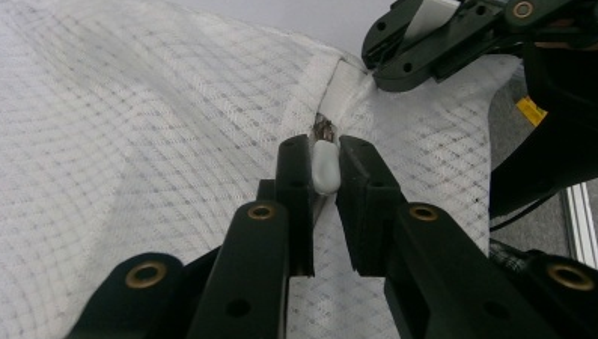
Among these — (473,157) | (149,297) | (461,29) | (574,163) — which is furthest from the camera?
(574,163)

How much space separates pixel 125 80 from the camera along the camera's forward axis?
0.501 ft

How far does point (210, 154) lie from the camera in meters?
0.15

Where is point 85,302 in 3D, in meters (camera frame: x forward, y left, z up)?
(0.131, 0.086, -0.053)

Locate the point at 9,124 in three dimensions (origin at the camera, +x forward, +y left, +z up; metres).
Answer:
(0.148, 0.131, 0.020)

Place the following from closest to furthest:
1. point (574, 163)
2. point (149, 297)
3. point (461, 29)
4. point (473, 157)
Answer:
1. point (149, 297)
2. point (461, 29)
3. point (473, 157)
4. point (574, 163)

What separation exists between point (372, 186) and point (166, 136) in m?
0.11

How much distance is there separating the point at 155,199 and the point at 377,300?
0.11 m

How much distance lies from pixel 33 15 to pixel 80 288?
13.6 cm

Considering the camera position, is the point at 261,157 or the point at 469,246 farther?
the point at 261,157

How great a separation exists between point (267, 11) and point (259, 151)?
121 millimetres

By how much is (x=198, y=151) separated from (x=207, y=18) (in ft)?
0.19

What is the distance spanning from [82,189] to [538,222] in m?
1.10

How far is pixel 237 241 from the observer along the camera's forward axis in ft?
0.21

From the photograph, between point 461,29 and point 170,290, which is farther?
point 461,29

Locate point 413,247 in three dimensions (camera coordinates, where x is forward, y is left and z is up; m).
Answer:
(0.063, -0.022, -0.015)

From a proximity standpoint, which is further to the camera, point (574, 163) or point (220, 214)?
point (574, 163)

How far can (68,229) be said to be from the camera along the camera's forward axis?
139 mm

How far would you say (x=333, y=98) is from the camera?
0.13 meters

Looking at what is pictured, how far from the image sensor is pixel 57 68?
0.16 m

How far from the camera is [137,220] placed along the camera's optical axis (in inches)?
5.65

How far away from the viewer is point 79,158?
0.15 m

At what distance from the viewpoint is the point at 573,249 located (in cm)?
89.5
